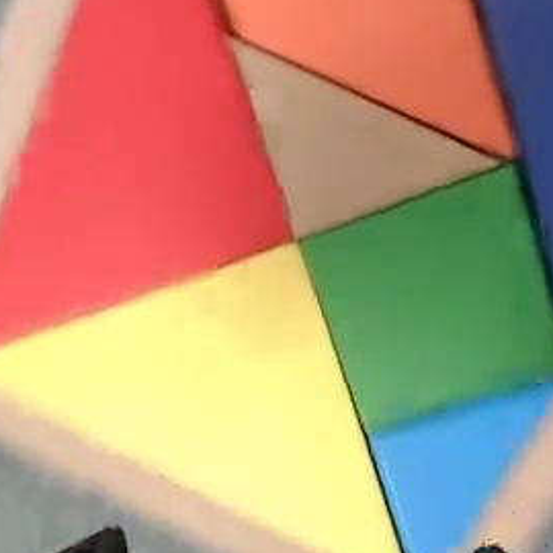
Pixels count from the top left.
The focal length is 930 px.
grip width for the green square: 3.9 centimeters
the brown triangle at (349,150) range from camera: 16.8 centimeters
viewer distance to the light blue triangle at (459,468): 17.8 centimeters
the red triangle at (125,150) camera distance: 18.0 centimeters
